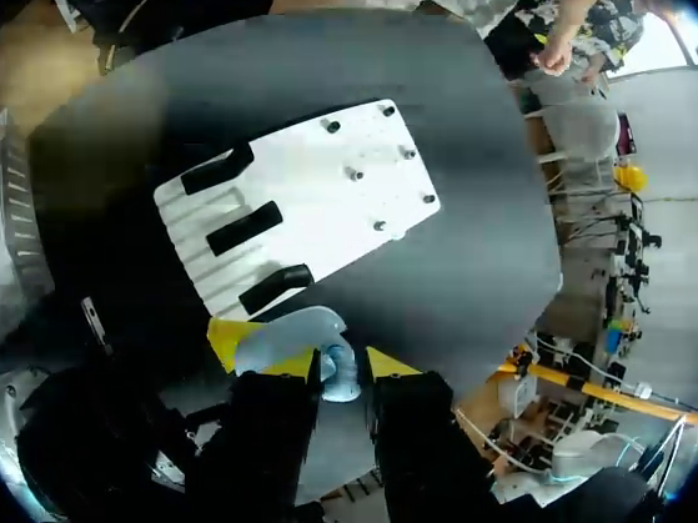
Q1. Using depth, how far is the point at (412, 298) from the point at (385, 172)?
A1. 158 mm

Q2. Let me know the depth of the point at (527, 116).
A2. 1704 mm

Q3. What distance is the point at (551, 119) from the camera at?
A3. 1725 mm

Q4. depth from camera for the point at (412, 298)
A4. 326 mm

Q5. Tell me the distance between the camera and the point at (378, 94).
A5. 289 mm

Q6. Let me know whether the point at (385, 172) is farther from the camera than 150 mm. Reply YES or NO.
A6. YES

